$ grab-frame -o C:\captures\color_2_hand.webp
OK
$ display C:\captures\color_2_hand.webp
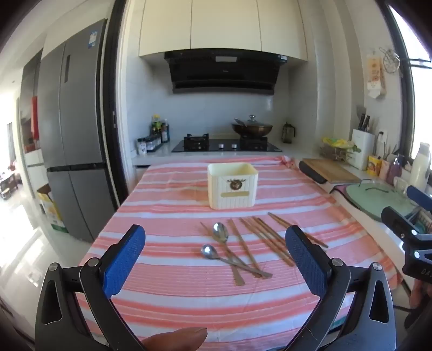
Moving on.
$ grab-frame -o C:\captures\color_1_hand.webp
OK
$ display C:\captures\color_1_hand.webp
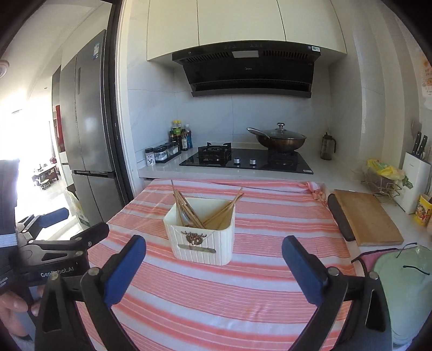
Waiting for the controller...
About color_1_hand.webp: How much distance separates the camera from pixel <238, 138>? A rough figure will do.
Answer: 1.28 meters
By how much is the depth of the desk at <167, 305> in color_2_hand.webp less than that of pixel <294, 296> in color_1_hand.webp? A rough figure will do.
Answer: 0.04 meters
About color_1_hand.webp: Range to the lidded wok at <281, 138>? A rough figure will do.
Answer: 0.80 meters
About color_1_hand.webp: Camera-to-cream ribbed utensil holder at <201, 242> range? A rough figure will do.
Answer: 0.36 meters
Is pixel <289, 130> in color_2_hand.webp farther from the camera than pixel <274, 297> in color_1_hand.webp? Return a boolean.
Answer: True
